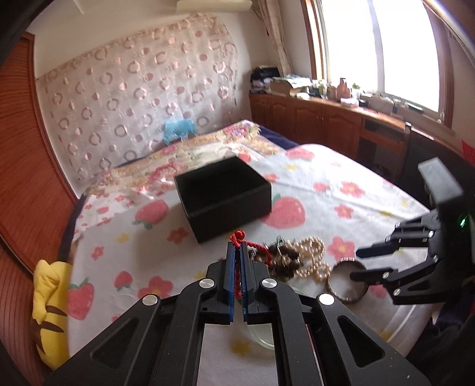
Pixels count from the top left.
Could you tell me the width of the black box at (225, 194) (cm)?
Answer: 14.8 centimetres
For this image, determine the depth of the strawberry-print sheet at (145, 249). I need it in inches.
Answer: 10.3 inches
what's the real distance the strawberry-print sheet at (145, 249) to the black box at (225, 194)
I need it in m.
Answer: 0.171 metres
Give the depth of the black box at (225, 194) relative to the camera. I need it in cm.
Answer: 33.5 centimetres
